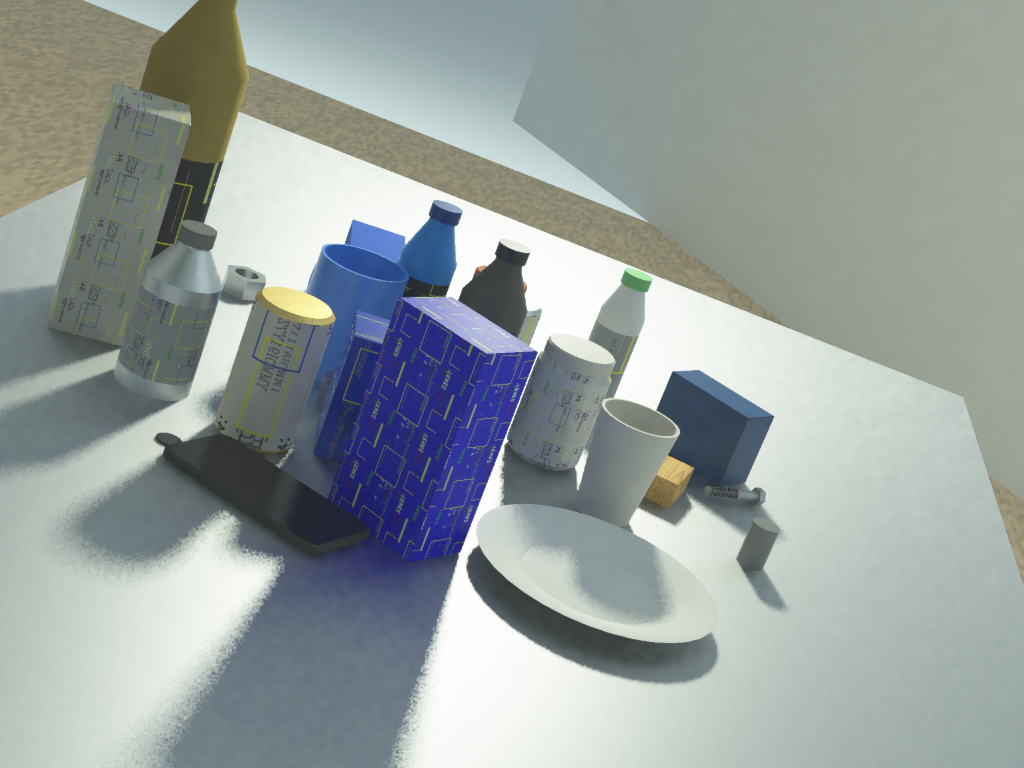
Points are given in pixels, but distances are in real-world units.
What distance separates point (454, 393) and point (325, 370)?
0.34m

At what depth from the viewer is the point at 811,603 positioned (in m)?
1.54

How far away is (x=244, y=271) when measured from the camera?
1.76 meters

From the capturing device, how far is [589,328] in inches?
81.13

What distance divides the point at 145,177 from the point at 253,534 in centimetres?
35.2

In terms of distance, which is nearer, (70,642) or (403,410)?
(70,642)

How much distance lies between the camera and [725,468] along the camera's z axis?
171.8 cm

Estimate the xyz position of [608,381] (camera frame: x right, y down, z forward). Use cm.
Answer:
(8.7, -0.2, 159.7)

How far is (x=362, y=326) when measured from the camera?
4.740 feet

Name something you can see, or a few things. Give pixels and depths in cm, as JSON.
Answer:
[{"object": "bolt", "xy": [739, 494], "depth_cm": 169.5}, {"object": "cup", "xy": [623, 459], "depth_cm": 150.7}]

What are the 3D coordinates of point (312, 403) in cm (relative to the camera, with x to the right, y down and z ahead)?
(-17.6, 1.7, 155.4)

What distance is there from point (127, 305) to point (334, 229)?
58.3 centimetres

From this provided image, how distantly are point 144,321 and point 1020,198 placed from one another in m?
3.73

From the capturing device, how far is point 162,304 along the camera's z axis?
1.42m

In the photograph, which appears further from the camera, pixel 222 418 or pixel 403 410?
pixel 222 418

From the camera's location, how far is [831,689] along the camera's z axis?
4.564ft

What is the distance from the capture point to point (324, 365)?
1602 mm

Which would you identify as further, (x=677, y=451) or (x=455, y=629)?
(x=677, y=451)
